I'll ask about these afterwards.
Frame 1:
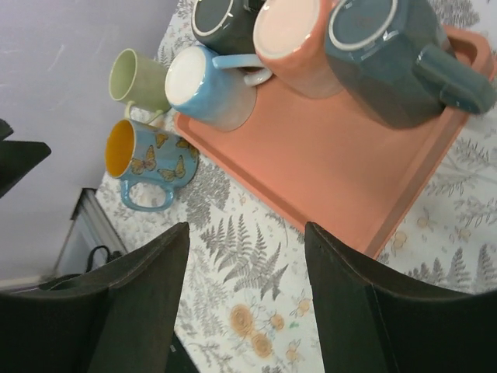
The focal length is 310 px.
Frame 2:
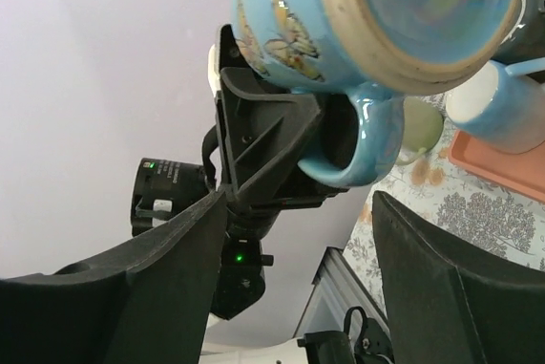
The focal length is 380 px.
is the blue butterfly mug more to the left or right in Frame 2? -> right
